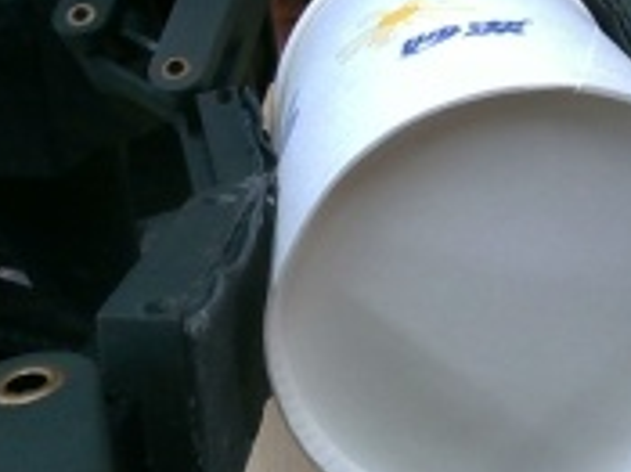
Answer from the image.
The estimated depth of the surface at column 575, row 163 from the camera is 0.073 m.
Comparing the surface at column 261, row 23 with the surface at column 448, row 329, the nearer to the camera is the surface at column 448, row 329.
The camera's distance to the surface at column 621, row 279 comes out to 0.077 m.
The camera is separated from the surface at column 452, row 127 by 0.073 m.
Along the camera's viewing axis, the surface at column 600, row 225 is 0.076 m out.
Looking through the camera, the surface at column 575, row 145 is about 0.073 m away.
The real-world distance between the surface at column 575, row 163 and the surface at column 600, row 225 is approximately 0.007 m.
